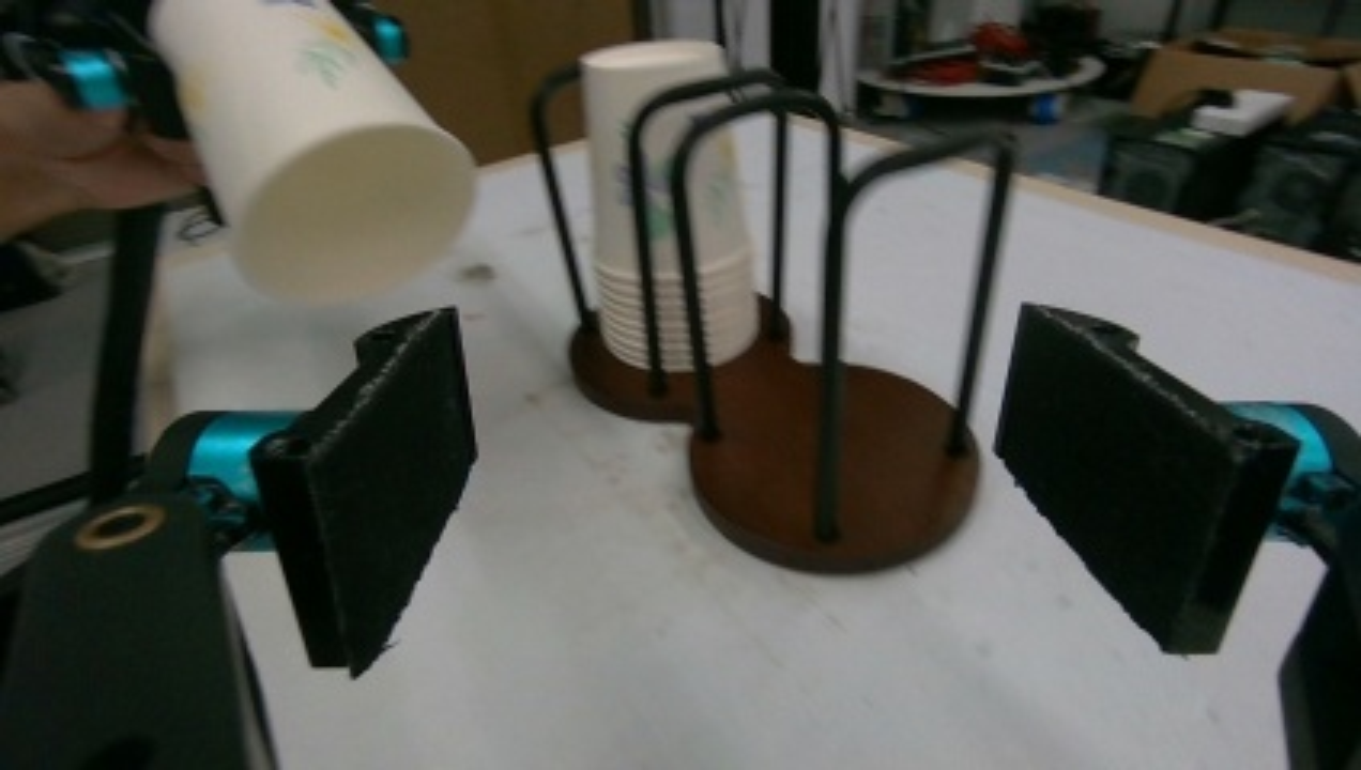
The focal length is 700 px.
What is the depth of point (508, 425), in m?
0.305
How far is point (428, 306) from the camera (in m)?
0.400
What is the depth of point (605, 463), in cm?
28.0
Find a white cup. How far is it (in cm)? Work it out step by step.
Pixel: (338, 168)
Endpoints: (207, 168), (406, 96)
Apparent size = √((406 - 207)² + (168 - 96)²) = 212 px
Physical size ≈ 5.4 cm
Depth = focal length × physical size / apparent size = 700 × 5.4 / 212 = 17.8 cm
